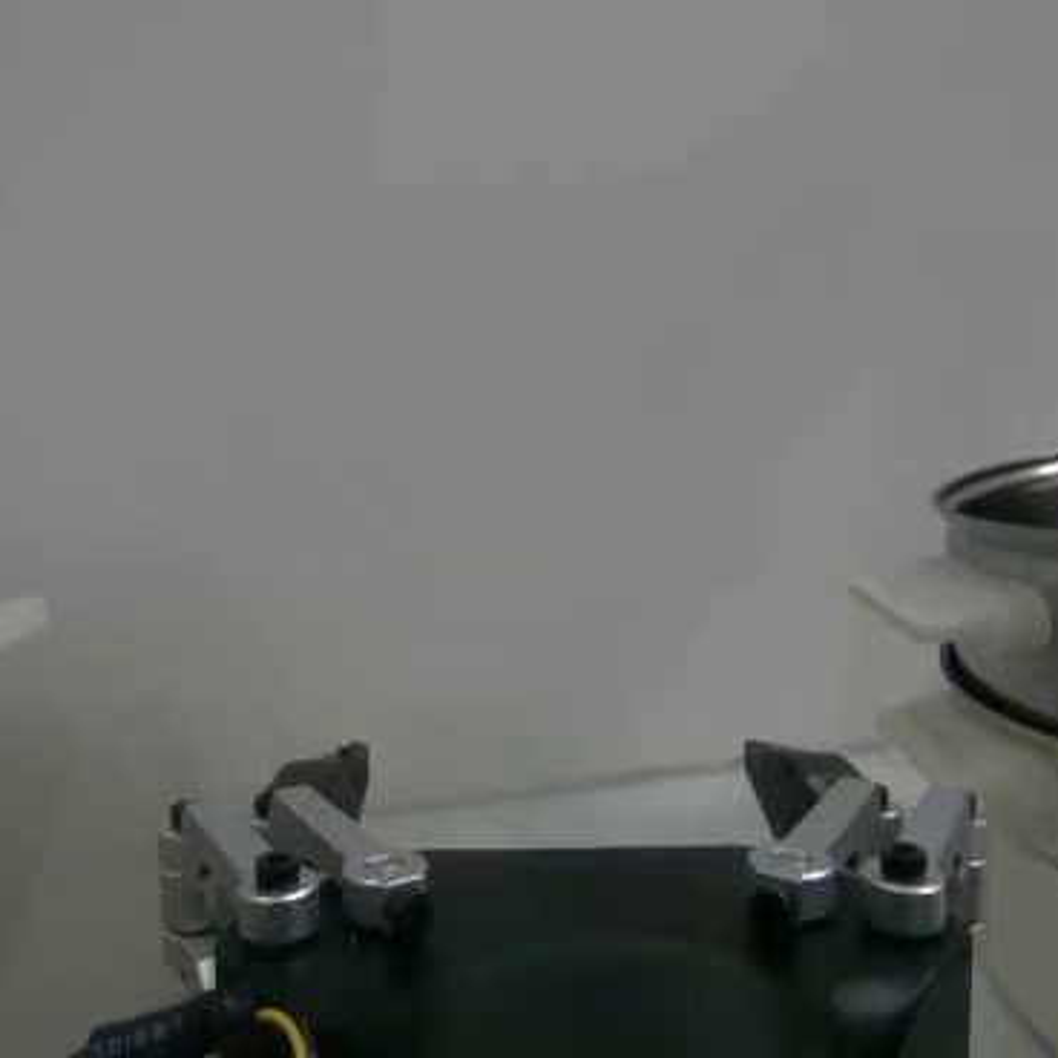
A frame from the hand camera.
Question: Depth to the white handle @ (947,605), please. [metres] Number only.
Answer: 0.339

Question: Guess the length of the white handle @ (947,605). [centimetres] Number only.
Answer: 7.4

